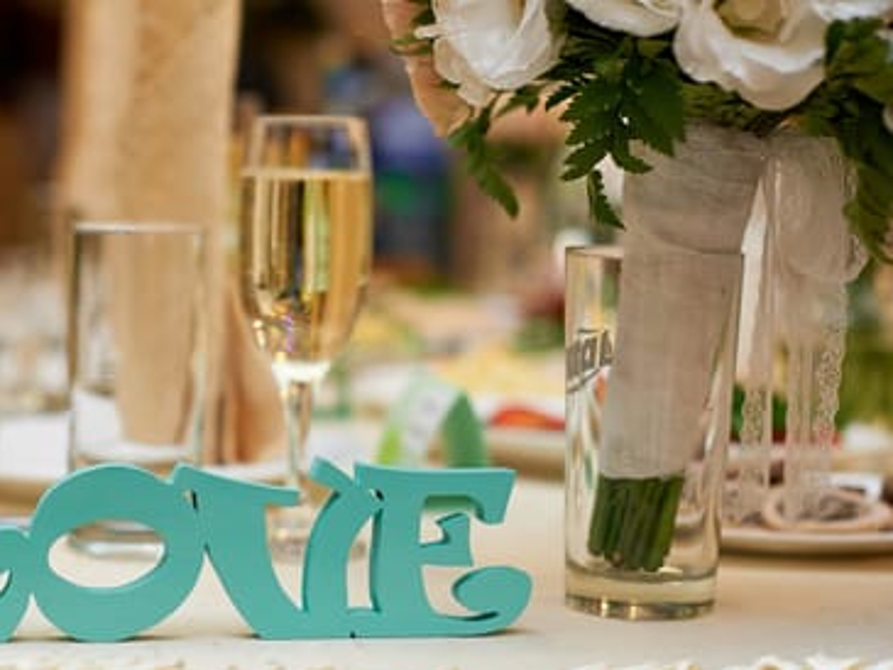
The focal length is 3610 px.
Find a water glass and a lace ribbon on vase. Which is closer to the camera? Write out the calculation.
Water glass: pixel (135, 358), depth: about 170.0 cm
Lace ribbon on vase: pixel (796, 323), depth: about 142.8 cm
Comparison: 142.8 < 170.0
Answer: lace ribbon on vase
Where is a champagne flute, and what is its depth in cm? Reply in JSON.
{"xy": [304, 267], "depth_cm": 153.4}
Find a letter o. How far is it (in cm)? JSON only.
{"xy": [116, 507], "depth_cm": 135.6}
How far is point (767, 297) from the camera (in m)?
1.44
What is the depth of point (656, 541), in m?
1.45
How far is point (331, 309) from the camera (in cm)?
154.8
